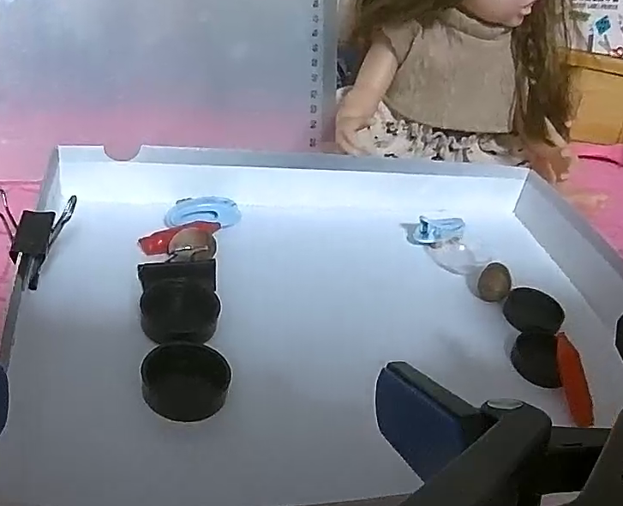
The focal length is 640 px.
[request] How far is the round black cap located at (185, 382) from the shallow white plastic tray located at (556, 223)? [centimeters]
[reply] My estimate is 25.7 cm.
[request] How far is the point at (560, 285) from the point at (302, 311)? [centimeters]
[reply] My estimate is 16.4 cm.
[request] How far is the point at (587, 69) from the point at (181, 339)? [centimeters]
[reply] My estimate is 45.8 cm.
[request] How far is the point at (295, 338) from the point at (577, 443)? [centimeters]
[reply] My estimate is 19.3 cm.
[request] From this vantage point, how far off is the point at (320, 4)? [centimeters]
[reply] It's 40.5 cm away.
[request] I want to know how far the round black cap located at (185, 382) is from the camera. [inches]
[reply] Around 9.2 in.
